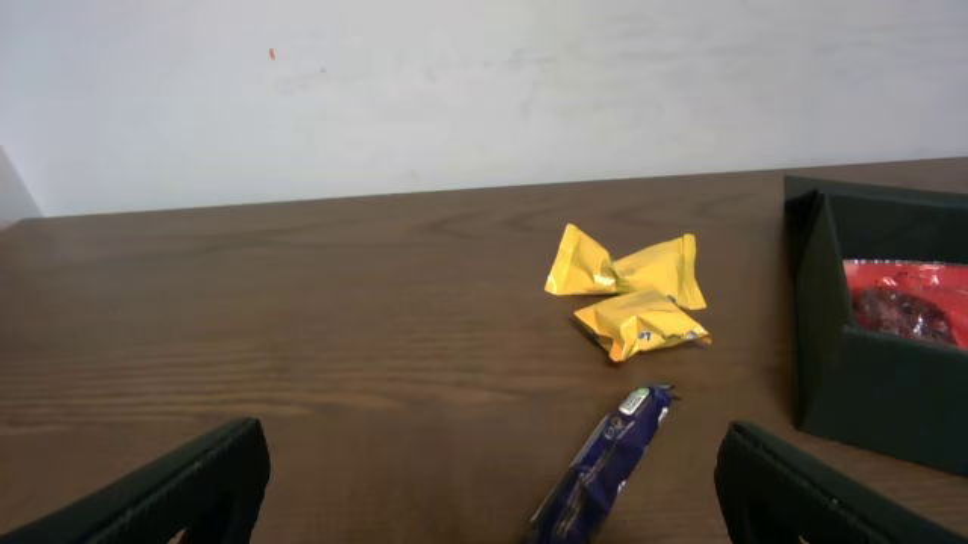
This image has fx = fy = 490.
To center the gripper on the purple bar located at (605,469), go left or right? right
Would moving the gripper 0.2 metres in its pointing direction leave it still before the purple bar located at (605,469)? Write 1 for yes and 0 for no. 0
